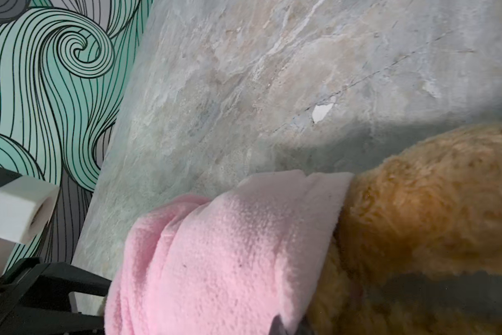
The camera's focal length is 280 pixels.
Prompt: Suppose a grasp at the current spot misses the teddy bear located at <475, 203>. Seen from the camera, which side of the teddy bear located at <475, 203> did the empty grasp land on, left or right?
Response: left

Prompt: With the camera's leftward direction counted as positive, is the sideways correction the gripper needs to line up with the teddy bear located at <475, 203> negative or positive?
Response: negative

